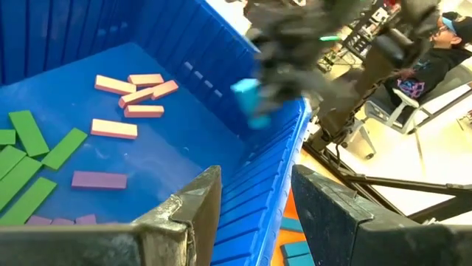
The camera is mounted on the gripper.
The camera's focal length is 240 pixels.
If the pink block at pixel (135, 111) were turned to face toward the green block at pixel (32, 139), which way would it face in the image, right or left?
left
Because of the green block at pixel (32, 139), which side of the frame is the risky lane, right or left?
left
